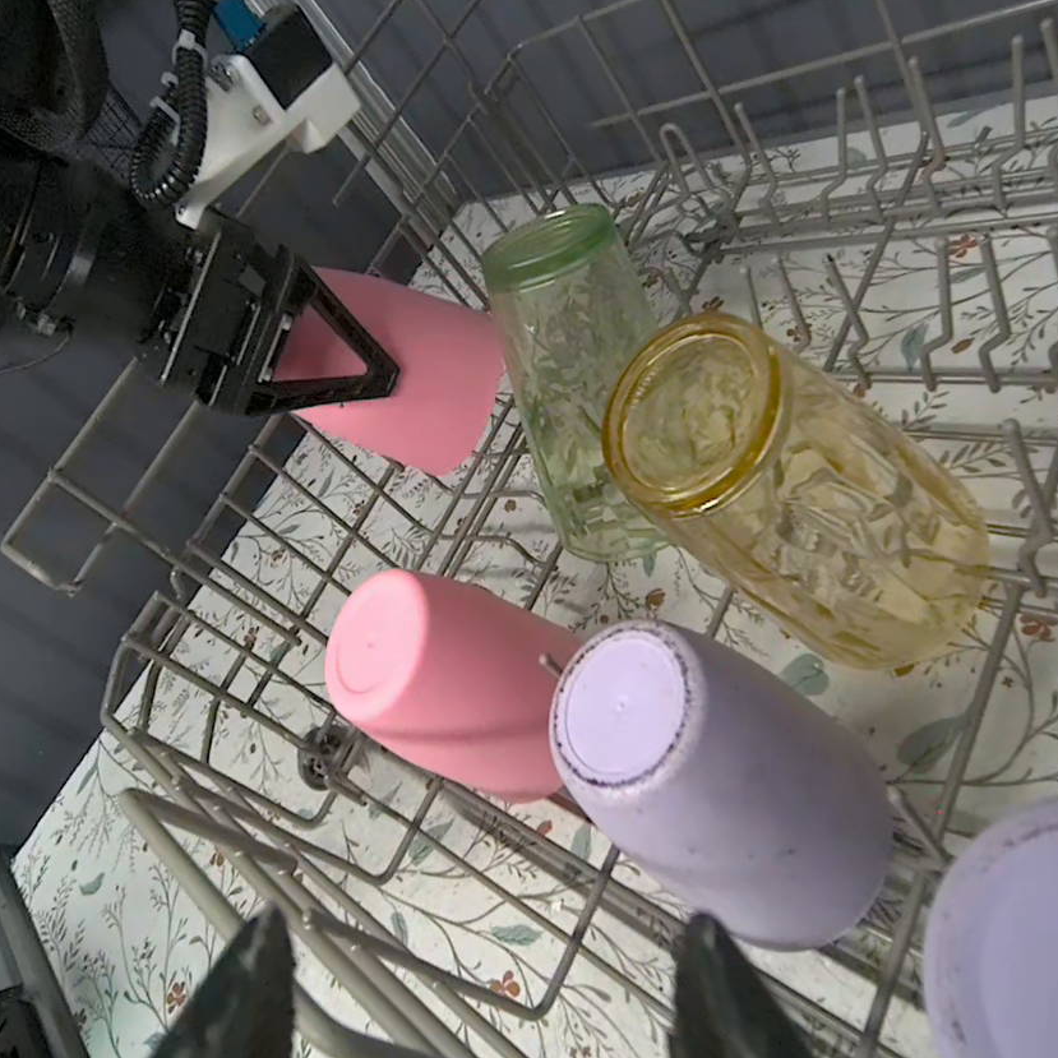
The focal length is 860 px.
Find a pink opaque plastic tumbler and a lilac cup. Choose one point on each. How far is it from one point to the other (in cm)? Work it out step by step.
Pink opaque plastic tumbler: pixel (437, 670), depth: about 32.7 cm
Lilac cup: pixel (725, 782), depth: about 22.9 cm
Offset across the image: about 8.3 cm
Depth offset = 32.7 - 22.9 = 9.8 cm
Straight-line distance = sqrt(offset across the image^2 + depth offset^2) = sqrt(8.3^2 + 9.8^2) = 12.8 cm
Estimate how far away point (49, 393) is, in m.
0.749
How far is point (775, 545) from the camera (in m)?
0.259
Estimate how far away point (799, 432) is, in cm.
24.1
